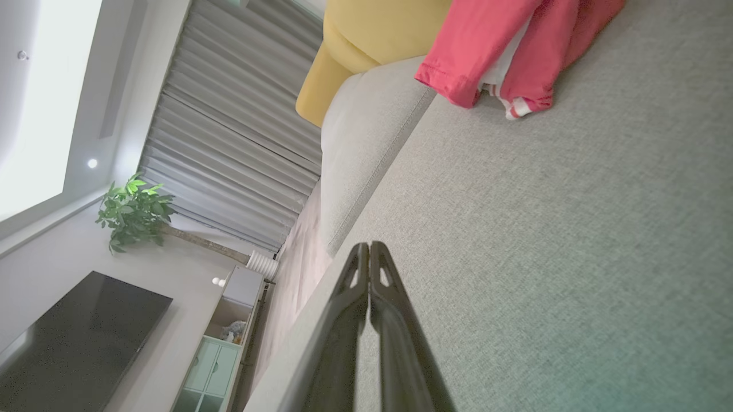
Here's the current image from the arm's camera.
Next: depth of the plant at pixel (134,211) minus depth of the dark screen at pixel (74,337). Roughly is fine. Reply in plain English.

It's 0.9 m deeper.

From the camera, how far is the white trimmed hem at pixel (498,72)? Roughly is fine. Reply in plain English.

It's about 0.2 m away.

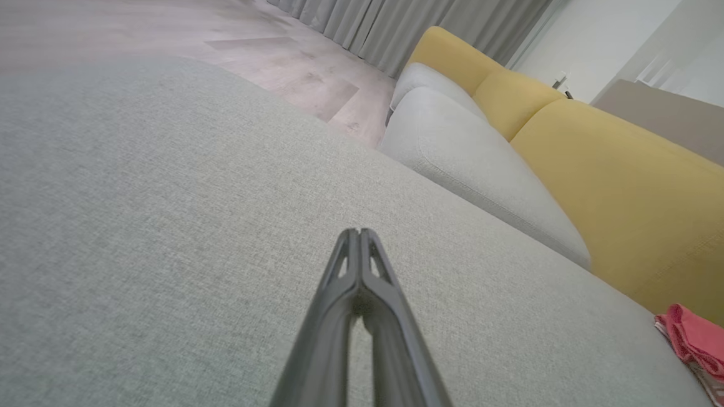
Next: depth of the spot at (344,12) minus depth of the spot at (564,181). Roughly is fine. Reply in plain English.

It's 2.2 m deeper.

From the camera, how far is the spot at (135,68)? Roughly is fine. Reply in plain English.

It's about 0.3 m away.

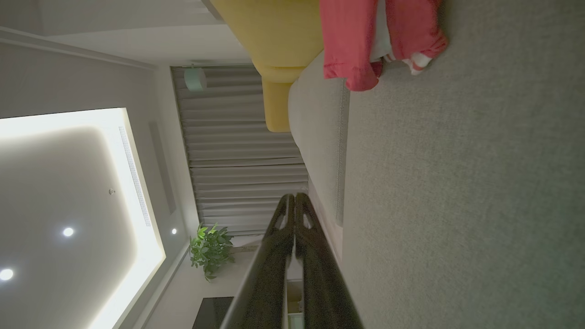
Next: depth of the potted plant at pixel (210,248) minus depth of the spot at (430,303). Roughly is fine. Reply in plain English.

It's 3.2 m deeper.

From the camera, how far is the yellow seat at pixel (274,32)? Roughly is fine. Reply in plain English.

It's about 0.7 m away.

